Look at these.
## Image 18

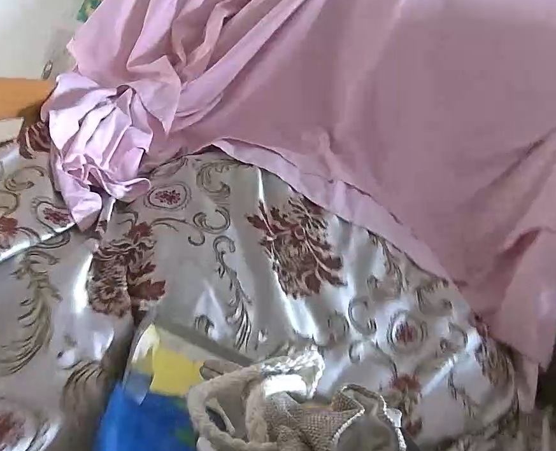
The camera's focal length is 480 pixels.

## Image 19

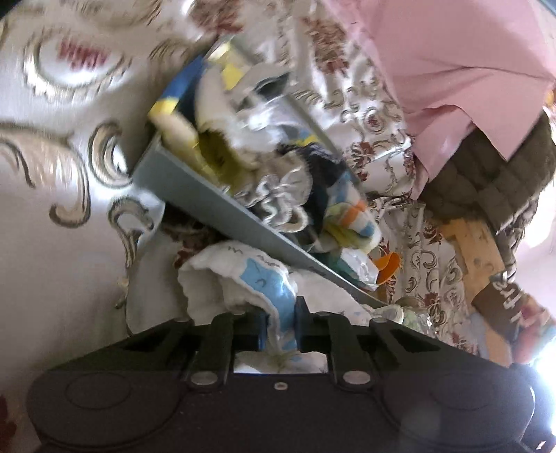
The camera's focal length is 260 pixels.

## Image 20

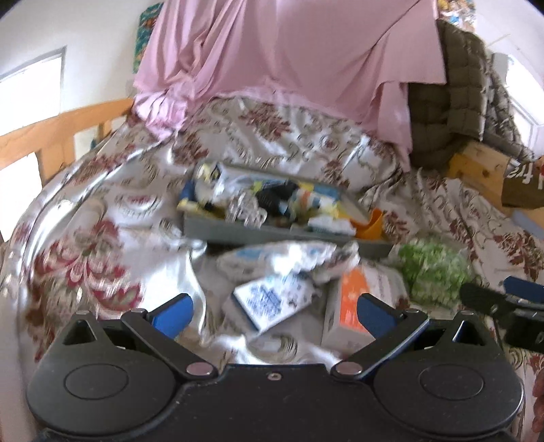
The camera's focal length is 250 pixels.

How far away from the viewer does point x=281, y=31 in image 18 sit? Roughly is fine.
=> 93 cm
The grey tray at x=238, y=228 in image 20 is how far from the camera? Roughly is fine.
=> 34 cm
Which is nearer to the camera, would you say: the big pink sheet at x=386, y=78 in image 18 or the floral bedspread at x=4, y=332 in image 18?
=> the floral bedspread
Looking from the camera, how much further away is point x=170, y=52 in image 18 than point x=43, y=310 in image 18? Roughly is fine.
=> 61 cm
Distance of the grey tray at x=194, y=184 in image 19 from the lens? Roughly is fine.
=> 14 cm
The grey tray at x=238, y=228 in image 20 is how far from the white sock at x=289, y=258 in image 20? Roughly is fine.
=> 9 cm
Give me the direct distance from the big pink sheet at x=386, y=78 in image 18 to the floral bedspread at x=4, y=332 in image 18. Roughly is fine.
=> 87 cm
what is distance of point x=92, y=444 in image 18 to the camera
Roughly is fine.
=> 27 cm
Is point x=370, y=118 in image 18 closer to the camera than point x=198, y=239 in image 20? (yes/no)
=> no
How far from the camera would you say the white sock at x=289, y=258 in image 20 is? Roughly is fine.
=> 29 cm
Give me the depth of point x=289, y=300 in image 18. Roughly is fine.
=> 60 cm
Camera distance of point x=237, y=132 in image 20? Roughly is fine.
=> 64 cm
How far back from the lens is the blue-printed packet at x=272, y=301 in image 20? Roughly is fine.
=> 27 cm
